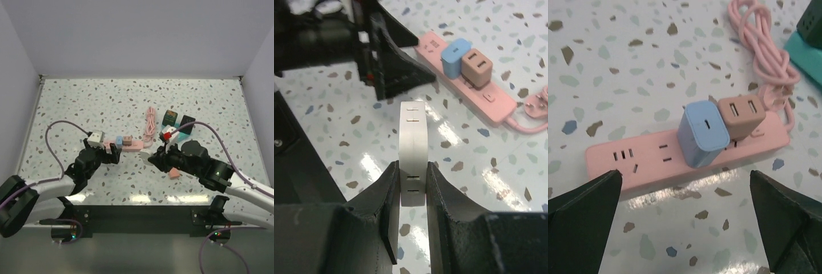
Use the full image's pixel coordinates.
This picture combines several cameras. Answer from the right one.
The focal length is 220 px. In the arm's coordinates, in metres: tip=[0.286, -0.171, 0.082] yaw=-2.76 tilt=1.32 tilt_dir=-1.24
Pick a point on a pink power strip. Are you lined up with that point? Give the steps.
Pink power strip: pixel (648, 157)
Going straight down, the gripper lands at: (670, 198)
Offset right in the picture ~ -0.025 m
Offset up in the picture ~ 0.027 m
Picture right, in the arm's axes = (cos(yaw), sin(yaw)) = (cos(-2.76), sin(-2.76)) = (-0.928, -0.372)
Picture up, in the arm's axes = (-sin(yaw), cos(yaw)) = (0.372, -0.928)
Move = offset right * picture right + offset up * picture up = -0.025 * (-0.928, -0.372) + 0.027 * (0.372, -0.928) = (0.033, -0.016) m
Target = tip + move = (0.286, -0.171) + (0.033, -0.016) = (0.319, -0.187) m
Distance to move = sqrt(0.033**2 + (-0.016)**2) = 0.037 m
Lined up (within 0.02 m)? 0.037 >= 0.02, so no
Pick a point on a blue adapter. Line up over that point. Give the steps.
Blue adapter: pixel (702, 132)
Going straight down, the gripper lands at: (670, 198)
Offset right in the picture ~ 0.012 m
Offset up in the picture ~ 0.034 m
Picture right, in the arm's axes = (cos(yaw), sin(yaw)) = (cos(-2.76), sin(-2.76)) = (-0.928, -0.372)
Picture up, in the arm's axes = (-sin(yaw), cos(yaw)) = (0.372, -0.928)
Move = offset right * picture right + offset up * picture up = 0.012 * (-0.928, -0.372) + 0.034 * (0.372, -0.928) = (0.002, -0.036) m
Target = tip + move = (0.286, -0.171) + (0.002, -0.036) = (0.288, -0.207) m
Distance to move = sqrt(0.002**2 + (-0.036)**2) = 0.036 m
Lined up before the move (within 0.02 m)? 0.036 >= 0.02, so no
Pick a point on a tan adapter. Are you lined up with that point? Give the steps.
Tan adapter: pixel (741, 116)
Going straight down, the gripper lands at: (670, 198)
Offset right in the picture ~ 0.043 m
Offset up in the picture ~ 0.052 m
Picture right, in the arm's axes = (cos(yaw), sin(yaw)) = (cos(-2.76), sin(-2.76)) = (-0.928, -0.372)
Picture up, in the arm's axes = (-sin(yaw), cos(yaw)) = (0.372, -0.928)
Move = offset right * picture right + offset up * picture up = 0.043 * (-0.928, -0.372) + 0.052 * (0.372, -0.928) = (-0.021, -0.064) m
Target = tip + move = (0.286, -0.171) + (-0.021, -0.064) = (0.265, -0.235) m
Distance to move = sqrt((-0.021)**2 + (-0.064)**2) = 0.067 m
Lined up (within 0.02 m)? 0.067 >= 0.02, so no
